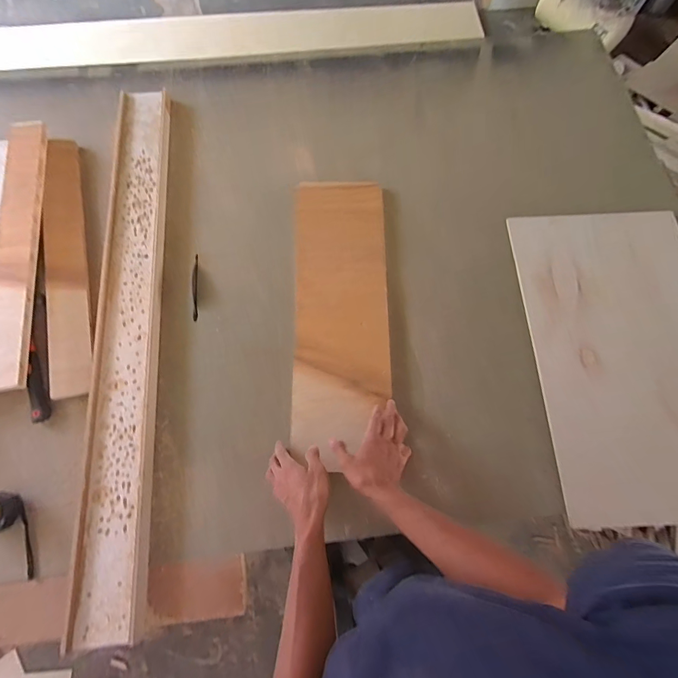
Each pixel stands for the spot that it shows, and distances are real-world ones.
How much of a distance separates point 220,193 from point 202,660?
1529mm

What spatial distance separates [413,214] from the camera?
789 mm

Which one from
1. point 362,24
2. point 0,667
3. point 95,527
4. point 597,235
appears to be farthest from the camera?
point 362,24

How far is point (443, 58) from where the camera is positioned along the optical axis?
93.8cm

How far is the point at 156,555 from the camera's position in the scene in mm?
591

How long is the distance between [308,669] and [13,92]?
138.3cm

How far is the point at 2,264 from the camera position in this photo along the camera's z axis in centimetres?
69.5

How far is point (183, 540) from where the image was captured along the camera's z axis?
59.9cm

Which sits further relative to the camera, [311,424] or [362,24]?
[362,24]

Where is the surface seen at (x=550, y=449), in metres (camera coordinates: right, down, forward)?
(0.402, 0.211, 0.654)

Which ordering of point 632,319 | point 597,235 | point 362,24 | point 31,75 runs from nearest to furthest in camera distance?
point 632,319
point 597,235
point 31,75
point 362,24

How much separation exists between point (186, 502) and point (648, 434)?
2.899 feet

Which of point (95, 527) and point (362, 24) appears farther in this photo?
point (362, 24)

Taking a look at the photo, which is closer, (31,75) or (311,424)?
(311,424)

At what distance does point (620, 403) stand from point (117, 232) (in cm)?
110.5

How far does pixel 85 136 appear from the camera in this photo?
2.836 ft

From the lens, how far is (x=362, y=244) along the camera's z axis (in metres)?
0.754

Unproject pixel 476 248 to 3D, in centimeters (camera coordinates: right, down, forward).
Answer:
(31.0, -20.3, 77.1)

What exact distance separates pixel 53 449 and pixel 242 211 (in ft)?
1.981

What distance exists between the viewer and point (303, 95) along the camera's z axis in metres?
0.902

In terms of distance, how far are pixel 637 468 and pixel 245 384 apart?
0.806m

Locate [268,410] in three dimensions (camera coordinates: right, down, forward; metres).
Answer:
(-0.138, 0.140, 0.673)

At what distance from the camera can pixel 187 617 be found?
562 mm
